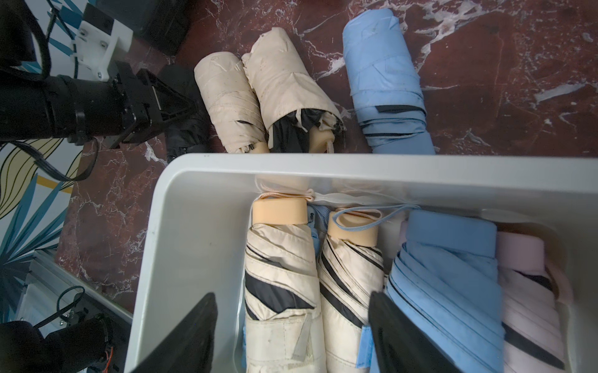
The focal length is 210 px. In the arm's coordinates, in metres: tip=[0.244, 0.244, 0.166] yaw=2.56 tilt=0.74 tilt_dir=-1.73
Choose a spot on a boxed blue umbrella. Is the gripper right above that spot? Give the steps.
Boxed blue umbrella: pixel (446, 274)
Going straight down, the gripper lands at: (336, 265)
Error right in the picture ≈ 0.079 m
Error up in the picture ≈ 0.003 m
Picture right, in the arm's axes = (cos(yaw), sin(yaw)) = (cos(2.56), sin(2.56)) = (-0.836, 0.549)
Picture up, in the arm's axes = (-sin(yaw), cos(yaw)) = (-0.549, -0.836)
Move = error right × picture right + error up × picture up = 0.079 × (-0.836, 0.549) + 0.003 × (-0.549, -0.836) = (-0.068, 0.041) m
Goal = tip + move = (0.244, 0.244) + (-0.068, 0.041) = (0.176, 0.285) m
Length of the move = √((-0.068)² + 0.041²) = 0.079 m
Lined up (within 0.02 m)? 0.079 ≥ 0.02, so no
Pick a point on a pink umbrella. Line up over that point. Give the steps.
Pink umbrella: pixel (524, 291)
Going straight down, the gripper lands at: (336, 265)
Error right in the picture ≈ 0.124 m
Error up in the picture ≈ -0.006 m
Picture right, in the arm's axes = (cos(yaw), sin(yaw)) = (cos(2.56), sin(2.56)) = (-0.836, 0.549)
Picture up, in the arm's axes = (-sin(yaw), cos(yaw)) = (-0.549, -0.836)
Move = error right × picture right + error up × picture up = 0.124 × (-0.836, 0.549) + (-0.006) × (-0.549, -0.836) = (-0.100, 0.073) m
Goal = tip + move = (0.244, 0.244) + (-0.100, 0.073) = (0.144, 0.317) m
Length of the move = √((-0.100)² + 0.073²) = 0.124 m
Lined up to begin with (within 0.02 m)? 0.124 ≥ 0.02, so no
